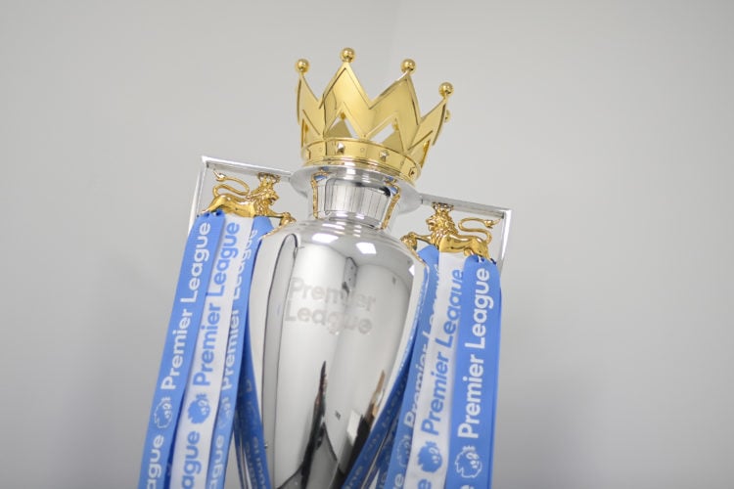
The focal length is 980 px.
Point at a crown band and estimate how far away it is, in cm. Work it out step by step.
Location: (361, 157)
Edge pixels: (303, 148), (420, 167)
Span in the image = sqrt((420 - 303)**2 + (167 - 148)**2) = 119 px
Real span ~ 15.8 cm
Depth = focal length * real span / span in the image = 980 * 15.8 / 119 = 130.1 cm
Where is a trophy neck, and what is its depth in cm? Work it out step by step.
Location: (353, 195)
Edge pixels: (302, 186), (397, 203)
Span in the image = sqrt((397 - 302)**2 + (203 - 186)**2) = 97 px
Real span ~ 13.0 cm
Depth = focal length * real span / span in the image = 980 * 13.0 / 97 = 131.3 cm
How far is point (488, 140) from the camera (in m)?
1.850
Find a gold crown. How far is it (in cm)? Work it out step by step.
Location: (368, 120)
Edge pixels: (298, 112), (438, 132)
Span in the image = sqrt((438 - 298)**2 + (132 - 112)**2) = 141 px
Real span ~ 19.2 cm
Depth = focal length * real span / span in the image = 980 * 19.2 / 141 = 133.4 cm
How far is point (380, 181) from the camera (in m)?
1.319
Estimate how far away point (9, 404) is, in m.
1.490
